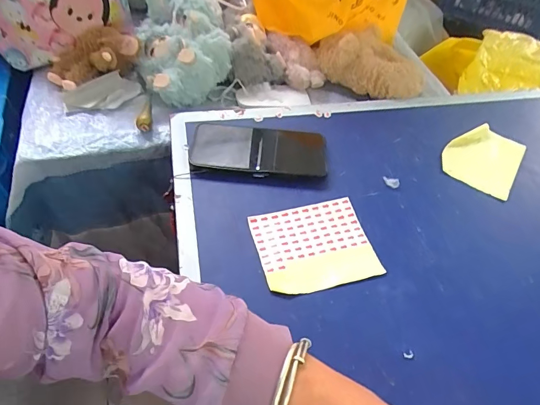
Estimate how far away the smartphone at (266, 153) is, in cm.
49.3
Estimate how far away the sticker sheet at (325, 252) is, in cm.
42.0
